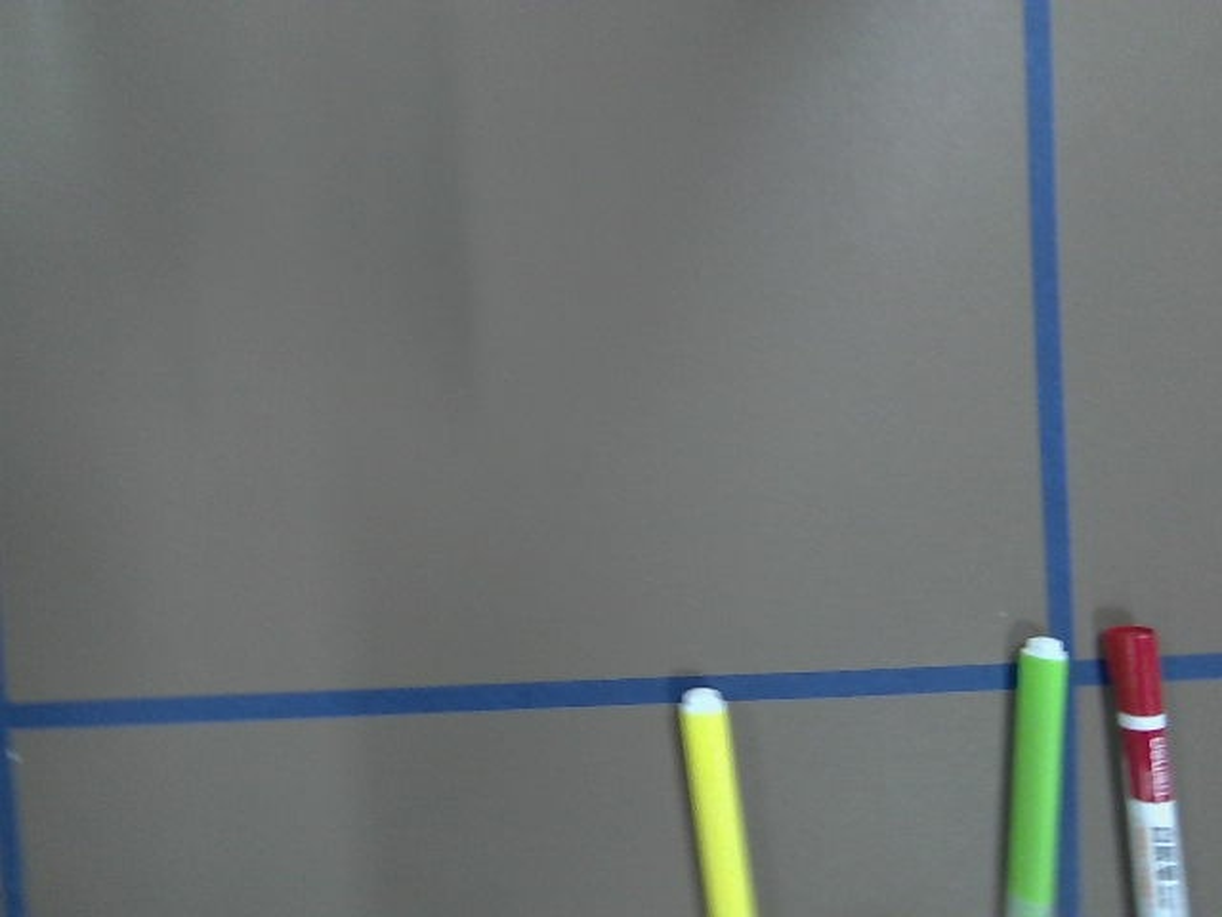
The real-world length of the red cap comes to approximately 3.3cm.
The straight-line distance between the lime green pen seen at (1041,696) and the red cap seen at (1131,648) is 3.7cm.
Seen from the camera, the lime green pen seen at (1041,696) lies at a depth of 32.5cm.
